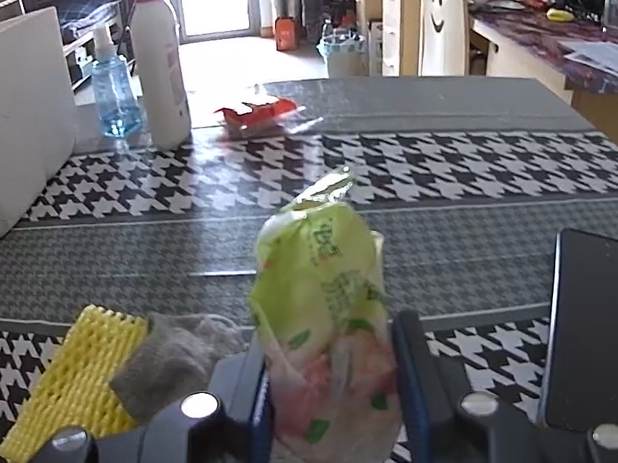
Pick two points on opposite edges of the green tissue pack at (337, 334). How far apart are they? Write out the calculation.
Actual size ≈ 3.1 cm
Edge pixels: (261, 343), (390, 329)
Size in the image = sqrt((390 - 261)^2 + (343 - 329)^2) = 130 px
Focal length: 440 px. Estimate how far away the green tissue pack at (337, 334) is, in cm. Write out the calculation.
Depth = focal length * actual size / size in the image = 440 * 3.1 / 130 = 10.5 cm
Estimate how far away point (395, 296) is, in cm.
25.6
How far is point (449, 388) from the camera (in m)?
0.08
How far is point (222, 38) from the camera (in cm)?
370.5
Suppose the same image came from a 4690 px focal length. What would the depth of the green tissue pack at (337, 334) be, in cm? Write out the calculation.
Depth = focal length * actual size / size in the image = 4690 * 3.1 / 130 = 111.8 cm
